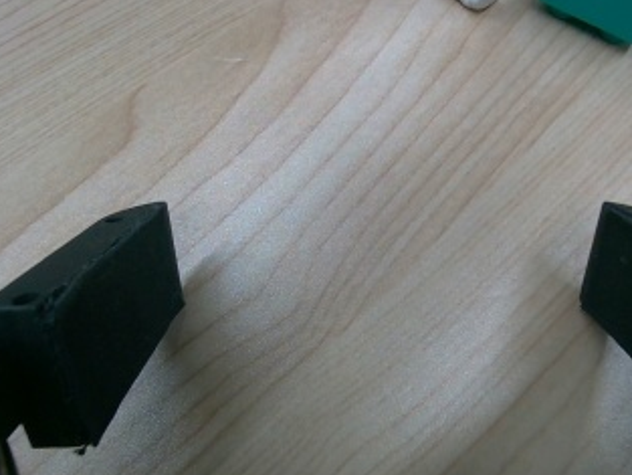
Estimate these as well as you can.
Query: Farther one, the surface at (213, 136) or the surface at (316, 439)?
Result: The surface at (213, 136).
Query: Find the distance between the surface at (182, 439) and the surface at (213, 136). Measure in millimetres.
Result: 71 mm.
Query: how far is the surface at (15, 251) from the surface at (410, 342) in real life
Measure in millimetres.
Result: 92 mm.
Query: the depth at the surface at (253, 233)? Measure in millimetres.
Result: 104 mm.
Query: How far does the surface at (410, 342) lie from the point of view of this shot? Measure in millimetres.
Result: 92 mm.
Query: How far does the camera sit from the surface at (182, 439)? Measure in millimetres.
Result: 88 mm.
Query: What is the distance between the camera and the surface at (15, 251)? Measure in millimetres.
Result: 106 mm.
